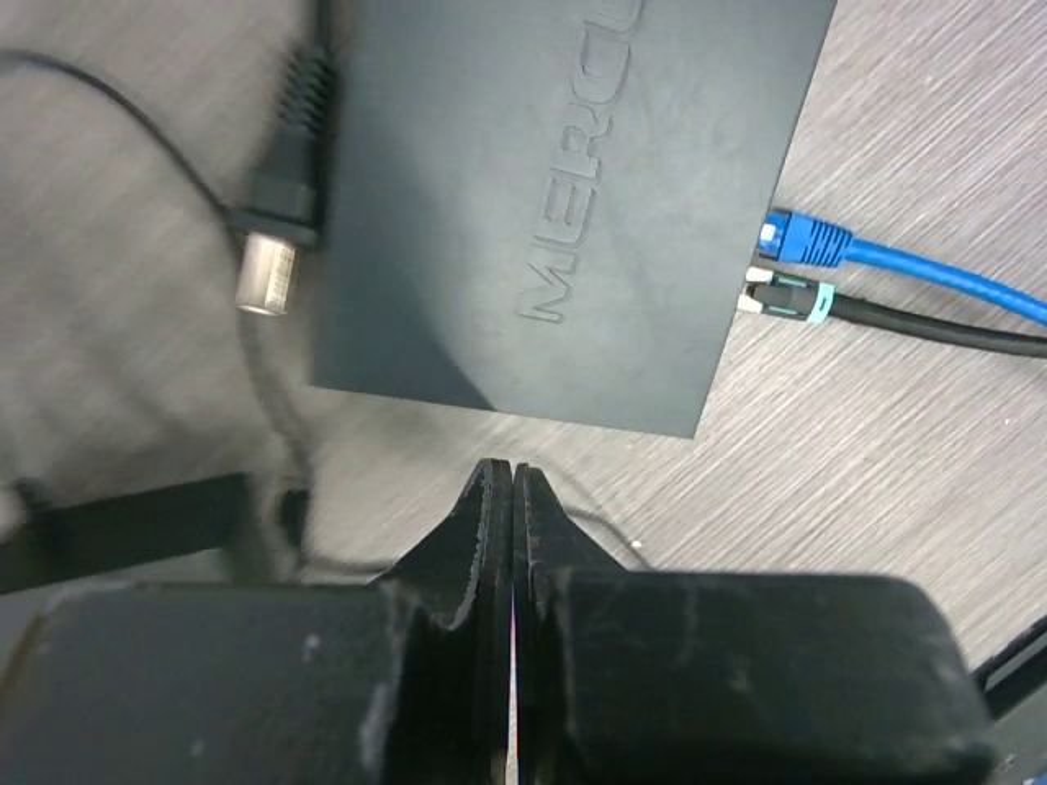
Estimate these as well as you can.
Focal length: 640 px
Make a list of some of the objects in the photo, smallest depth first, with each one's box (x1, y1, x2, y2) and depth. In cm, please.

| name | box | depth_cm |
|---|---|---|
| black power cable | [226, 0, 337, 316] | 12.9 |
| blue ethernet cable | [757, 208, 1047, 325] | 16.7 |
| thin black cable | [0, 49, 314, 491] | 16.7 |
| thin black cable | [829, 293, 1047, 358] | 18.1 |

